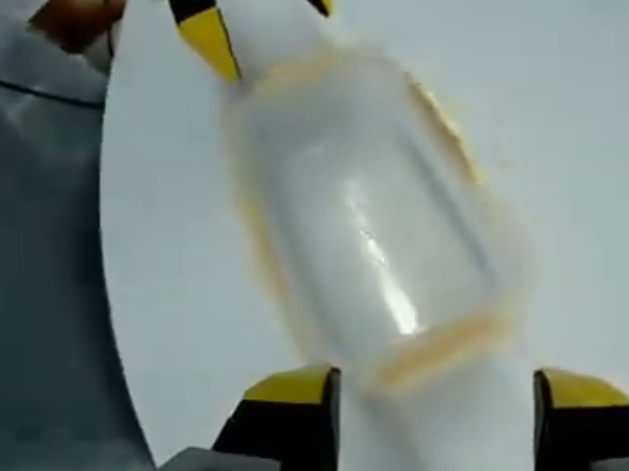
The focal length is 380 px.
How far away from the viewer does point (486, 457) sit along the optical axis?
17.4 cm

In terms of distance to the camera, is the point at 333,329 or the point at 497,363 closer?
the point at 497,363

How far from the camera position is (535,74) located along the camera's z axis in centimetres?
24.8

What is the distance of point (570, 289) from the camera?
191 millimetres

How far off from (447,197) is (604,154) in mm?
128

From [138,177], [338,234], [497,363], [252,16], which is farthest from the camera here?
[252,16]

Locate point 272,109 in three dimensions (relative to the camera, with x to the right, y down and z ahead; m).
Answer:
(-0.038, -0.101, 0.299)

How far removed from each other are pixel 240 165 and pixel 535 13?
0.307 metres

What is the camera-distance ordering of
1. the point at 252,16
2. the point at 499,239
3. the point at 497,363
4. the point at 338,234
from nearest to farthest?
1. the point at 497,363
2. the point at 499,239
3. the point at 338,234
4. the point at 252,16

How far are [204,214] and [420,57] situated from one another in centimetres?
21.4

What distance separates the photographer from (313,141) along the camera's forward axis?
277 millimetres

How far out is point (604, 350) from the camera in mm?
171

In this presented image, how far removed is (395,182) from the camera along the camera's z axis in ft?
0.812

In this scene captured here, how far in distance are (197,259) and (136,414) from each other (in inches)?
5.21

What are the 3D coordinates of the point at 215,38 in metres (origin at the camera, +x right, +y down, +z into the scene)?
(-0.062, -0.105, 0.187)

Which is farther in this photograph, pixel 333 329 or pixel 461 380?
pixel 333 329

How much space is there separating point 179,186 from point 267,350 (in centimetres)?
15.1

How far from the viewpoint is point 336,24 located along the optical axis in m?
0.320

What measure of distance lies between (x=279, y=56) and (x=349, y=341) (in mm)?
253

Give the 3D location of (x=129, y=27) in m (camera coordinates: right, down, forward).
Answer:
(-0.293, -0.278, 0.443)

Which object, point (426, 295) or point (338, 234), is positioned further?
point (338, 234)

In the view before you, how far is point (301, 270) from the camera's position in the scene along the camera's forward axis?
0.245 meters

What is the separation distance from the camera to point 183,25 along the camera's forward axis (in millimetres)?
179
